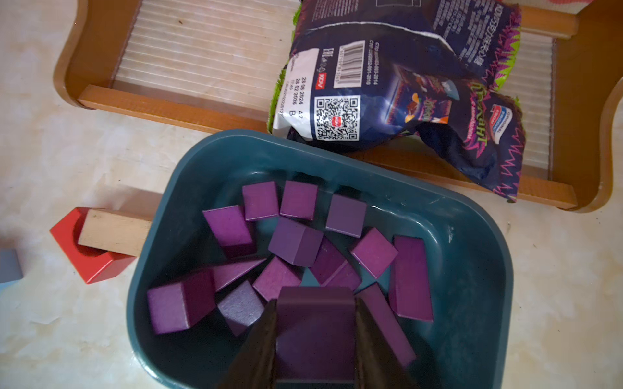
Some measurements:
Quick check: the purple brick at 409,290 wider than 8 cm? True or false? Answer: False
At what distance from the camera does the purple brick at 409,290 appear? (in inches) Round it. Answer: Approximately 7 in
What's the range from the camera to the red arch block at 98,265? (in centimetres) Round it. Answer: Approximately 18 cm
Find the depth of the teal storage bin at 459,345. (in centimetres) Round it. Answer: Approximately 17 cm
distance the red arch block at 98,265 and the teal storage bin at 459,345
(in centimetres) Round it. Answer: Approximately 30 cm
